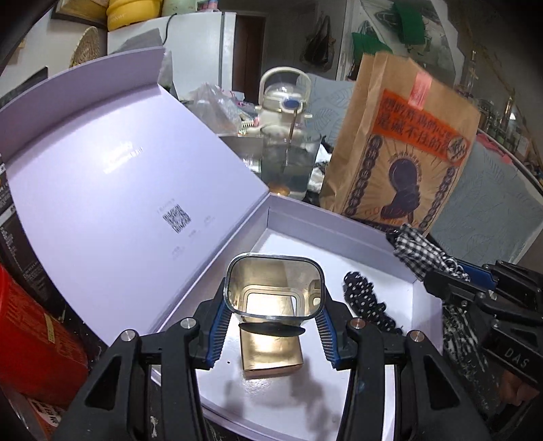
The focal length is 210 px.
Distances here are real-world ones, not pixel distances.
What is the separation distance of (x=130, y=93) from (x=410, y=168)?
33.4cm

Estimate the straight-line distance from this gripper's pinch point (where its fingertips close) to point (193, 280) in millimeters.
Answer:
62

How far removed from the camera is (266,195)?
23.7cm

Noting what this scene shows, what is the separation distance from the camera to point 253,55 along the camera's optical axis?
2578 millimetres

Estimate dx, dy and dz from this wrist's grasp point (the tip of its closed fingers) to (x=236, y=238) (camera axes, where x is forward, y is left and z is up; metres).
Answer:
(0.063, 0.032, 0.027)

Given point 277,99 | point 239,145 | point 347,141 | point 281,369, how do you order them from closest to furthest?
1. point 281,369
2. point 347,141
3. point 239,145
4. point 277,99

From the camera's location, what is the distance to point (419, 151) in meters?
0.166

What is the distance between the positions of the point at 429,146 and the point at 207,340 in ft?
0.812

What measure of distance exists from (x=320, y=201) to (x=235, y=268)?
23.6cm

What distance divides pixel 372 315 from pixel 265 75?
386 millimetres

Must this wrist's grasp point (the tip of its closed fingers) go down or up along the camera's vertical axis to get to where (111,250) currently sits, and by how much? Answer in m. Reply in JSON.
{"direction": "up", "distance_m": 0.020}

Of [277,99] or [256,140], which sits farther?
[277,99]

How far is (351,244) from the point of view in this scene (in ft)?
0.771

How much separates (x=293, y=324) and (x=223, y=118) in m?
0.309

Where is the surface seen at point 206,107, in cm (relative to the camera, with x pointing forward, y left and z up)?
(25.7, 9.4, 18.0)

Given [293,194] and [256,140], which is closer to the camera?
[256,140]

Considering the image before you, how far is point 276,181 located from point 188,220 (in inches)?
7.02

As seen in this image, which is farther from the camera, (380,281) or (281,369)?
(380,281)

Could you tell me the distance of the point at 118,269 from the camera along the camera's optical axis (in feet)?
0.378

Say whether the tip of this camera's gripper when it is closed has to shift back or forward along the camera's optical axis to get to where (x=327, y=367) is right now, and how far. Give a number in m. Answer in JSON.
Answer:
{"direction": "forward", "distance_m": 0.025}

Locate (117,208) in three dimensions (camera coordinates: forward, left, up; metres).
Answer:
(0.128, 0.118, 0.016)

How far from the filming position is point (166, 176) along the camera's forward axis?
0.165 meters

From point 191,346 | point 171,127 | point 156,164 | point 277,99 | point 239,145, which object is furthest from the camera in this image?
point 277,99

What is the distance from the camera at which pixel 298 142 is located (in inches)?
11.99

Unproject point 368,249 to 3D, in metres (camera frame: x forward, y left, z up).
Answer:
(0.229, -0.116, -0.024)

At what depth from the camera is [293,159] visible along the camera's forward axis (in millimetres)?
310

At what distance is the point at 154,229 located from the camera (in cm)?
14.3
